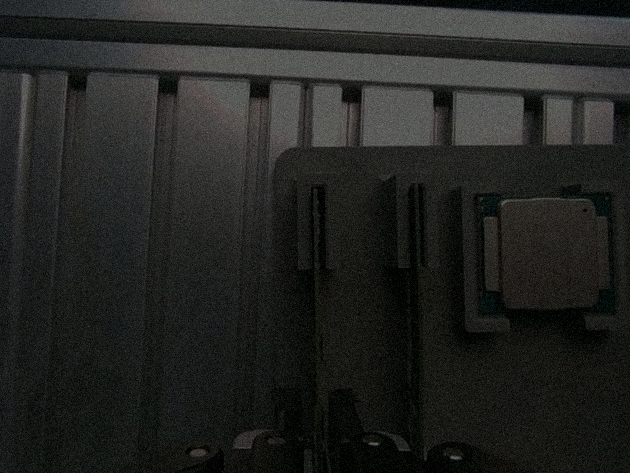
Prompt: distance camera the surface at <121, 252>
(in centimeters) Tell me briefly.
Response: 18.9 centimetres, roughly.

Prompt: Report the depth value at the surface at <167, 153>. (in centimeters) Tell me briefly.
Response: The depth is 19.3 centimetres.

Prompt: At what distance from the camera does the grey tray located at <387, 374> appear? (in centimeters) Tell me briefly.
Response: 18.8 centimetres from the camera.

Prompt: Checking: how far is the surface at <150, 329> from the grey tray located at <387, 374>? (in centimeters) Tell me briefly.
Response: Around 9.9 centimetres.

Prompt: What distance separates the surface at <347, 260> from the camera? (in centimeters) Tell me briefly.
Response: I'd say 18.9 centimetres.

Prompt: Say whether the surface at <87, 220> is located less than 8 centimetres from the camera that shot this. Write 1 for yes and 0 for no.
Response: 0

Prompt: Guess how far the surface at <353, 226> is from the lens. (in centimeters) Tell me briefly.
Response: 19.0 centimetres, roughly.

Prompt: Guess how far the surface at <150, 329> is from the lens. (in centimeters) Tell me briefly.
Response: 18.9 centimetres from the camera.

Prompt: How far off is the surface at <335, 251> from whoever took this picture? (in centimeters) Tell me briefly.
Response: The surface at <335, 251> sits about 16.8 centimetres away.

